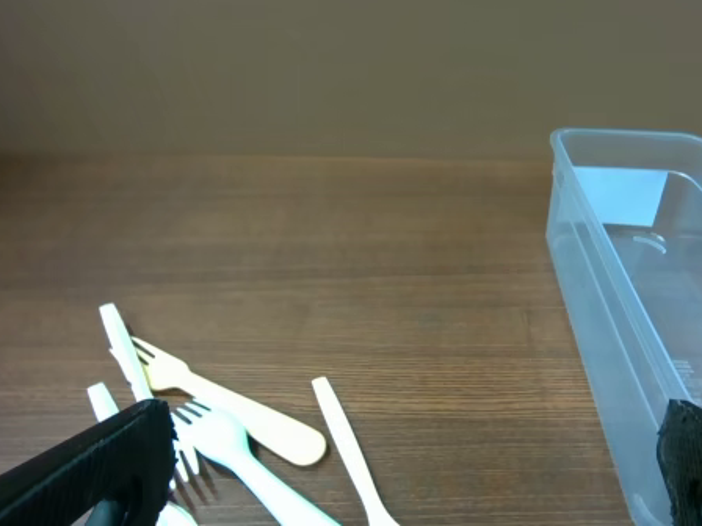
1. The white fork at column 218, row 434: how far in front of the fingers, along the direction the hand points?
4.9 inches
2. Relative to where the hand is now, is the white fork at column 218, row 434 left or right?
Left
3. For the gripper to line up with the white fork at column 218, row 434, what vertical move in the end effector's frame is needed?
5.3 inches down
